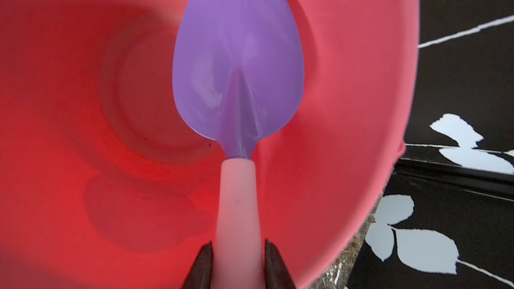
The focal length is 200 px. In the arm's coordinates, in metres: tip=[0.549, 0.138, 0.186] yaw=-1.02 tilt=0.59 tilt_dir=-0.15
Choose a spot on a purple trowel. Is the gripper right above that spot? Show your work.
Purple trowel: at (237, 50)
Where the gripper would land: (236, 253)
Offset right in the image ≈ 0.009 m
Offset up in the image ≈ 0.098 m
Image right, in the arm's axes = (cos(yaw), sin(yaw)) = (cos(-1.02), sin(-1.02)) = (0.523, -0.852)
Image up, in the arm's axes = (-sin(yaw), cos(yaw)) = (0.852, 0.523)
Move = offset right × image right + offset up × image up = 0.009 × (0.523, -0.852) + 0.098 × (0.852, 0.523) = (0.088, 0.044) m
Target = tip + move = (0.549, 0.138) + (0.088, 0.044) = (0.637, 0.182) m
Distance to move = √(0.088² + 0.044²) = 0.098 m
Lined up (within 0.02 m)? 0.098 ≥ 0.02, so no
